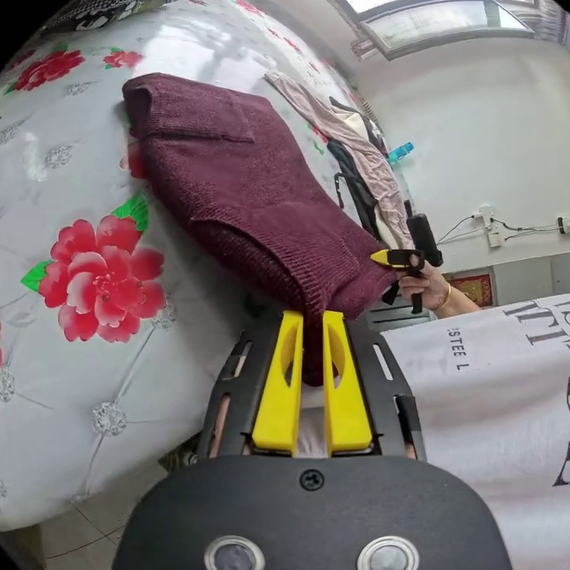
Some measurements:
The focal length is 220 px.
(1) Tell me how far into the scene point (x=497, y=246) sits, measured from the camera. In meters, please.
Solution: 1.170 m.
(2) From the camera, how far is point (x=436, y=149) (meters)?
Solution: 1.357 m.
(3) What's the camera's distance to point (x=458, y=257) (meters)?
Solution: 1.394 m.
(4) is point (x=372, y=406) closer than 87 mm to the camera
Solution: Yes.
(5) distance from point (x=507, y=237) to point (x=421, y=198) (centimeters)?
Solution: 78.5 cm.
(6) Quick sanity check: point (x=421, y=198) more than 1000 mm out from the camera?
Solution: Yes.
